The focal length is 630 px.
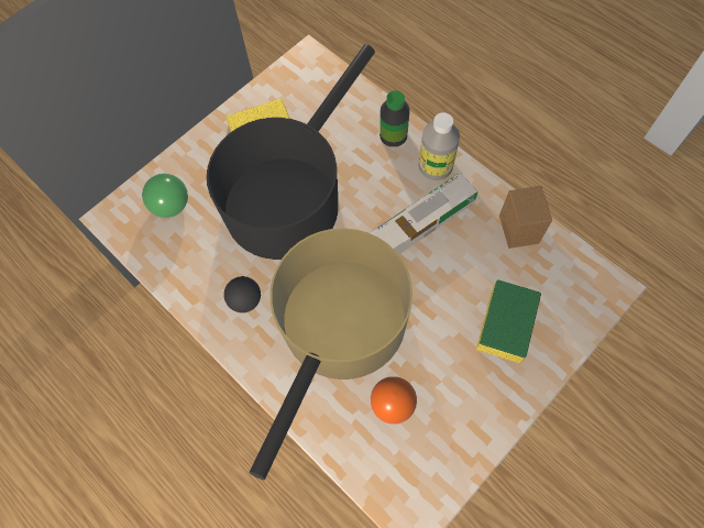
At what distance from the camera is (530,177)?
1951 mm

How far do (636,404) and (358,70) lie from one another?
1.206 meters

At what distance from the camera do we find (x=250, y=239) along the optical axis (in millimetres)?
968

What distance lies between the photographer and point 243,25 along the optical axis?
87.70 inches

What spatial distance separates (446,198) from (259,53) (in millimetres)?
1398

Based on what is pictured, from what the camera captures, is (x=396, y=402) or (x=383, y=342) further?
(x=383, y=342)

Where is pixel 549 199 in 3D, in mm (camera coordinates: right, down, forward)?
(603, -196, 1918)

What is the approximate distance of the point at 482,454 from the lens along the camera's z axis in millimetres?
897

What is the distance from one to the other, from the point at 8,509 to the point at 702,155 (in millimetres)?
2228

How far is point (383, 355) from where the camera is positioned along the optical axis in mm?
886

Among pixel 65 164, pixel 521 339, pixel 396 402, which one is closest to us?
pixel 396 402

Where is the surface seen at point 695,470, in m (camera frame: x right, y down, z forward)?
(0.875, 0.525, 1.599)

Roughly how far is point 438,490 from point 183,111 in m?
1.053

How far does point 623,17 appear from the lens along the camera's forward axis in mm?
2195

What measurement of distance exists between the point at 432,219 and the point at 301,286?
0.770 ft

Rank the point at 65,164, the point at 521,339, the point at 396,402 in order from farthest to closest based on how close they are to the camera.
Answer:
1. the point at 65,164
2. the point at 521,339
3. the point at 396,402

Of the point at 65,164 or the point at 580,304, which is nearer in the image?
the point at 580,304

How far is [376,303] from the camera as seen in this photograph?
3.242ft

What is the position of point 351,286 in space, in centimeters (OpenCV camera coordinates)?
(-0.1, 3.6, 100.0)

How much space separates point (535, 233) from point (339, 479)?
0.475 metres

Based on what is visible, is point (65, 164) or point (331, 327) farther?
point (65, 164)

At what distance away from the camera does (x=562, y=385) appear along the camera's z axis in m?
0.933

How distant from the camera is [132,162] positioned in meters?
1.476
